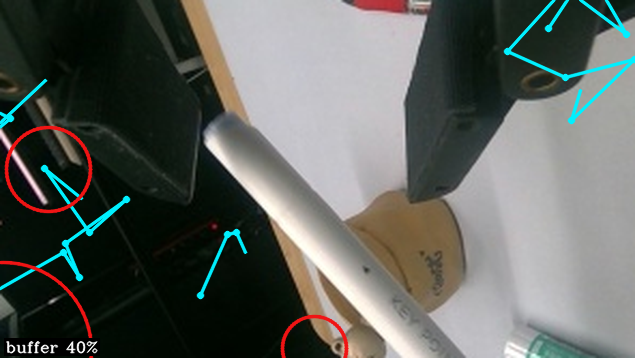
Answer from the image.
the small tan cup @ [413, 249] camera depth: 11in
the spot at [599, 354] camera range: 10in
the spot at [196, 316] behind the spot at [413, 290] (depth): 48in
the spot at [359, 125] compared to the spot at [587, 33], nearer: The spot at [587, 33]
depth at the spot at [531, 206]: 10in
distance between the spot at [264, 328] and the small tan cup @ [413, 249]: 52in
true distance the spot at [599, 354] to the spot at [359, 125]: 8in
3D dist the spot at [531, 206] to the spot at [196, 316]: 56in
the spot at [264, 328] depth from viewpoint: 59in
